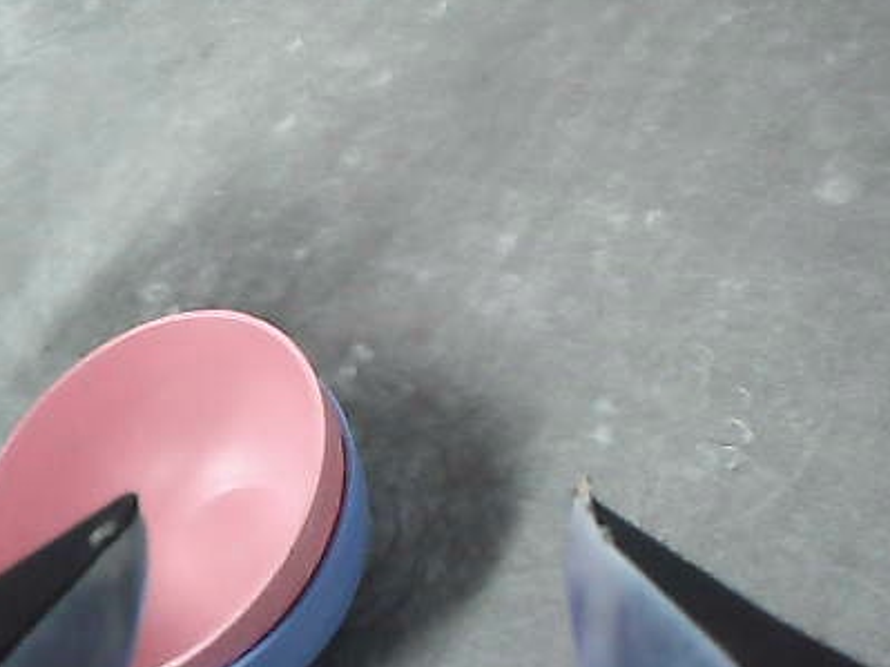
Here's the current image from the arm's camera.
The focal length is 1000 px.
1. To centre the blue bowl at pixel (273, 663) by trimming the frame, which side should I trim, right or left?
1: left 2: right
2
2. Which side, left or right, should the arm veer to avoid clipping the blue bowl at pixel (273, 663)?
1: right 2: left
1
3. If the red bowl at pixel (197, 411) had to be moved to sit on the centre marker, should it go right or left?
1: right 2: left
1
